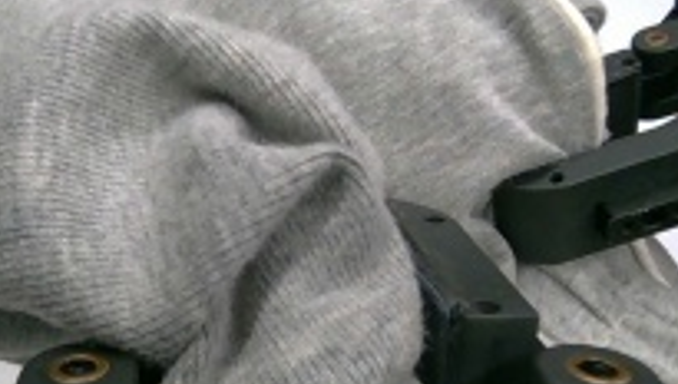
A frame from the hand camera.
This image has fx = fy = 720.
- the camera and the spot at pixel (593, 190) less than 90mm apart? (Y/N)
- N.
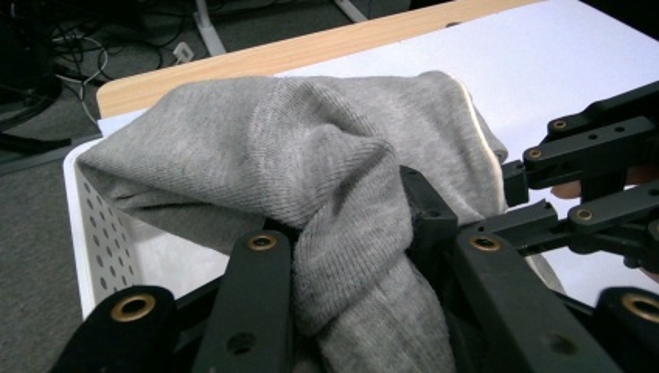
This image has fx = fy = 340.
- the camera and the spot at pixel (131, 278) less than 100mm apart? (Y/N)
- N.
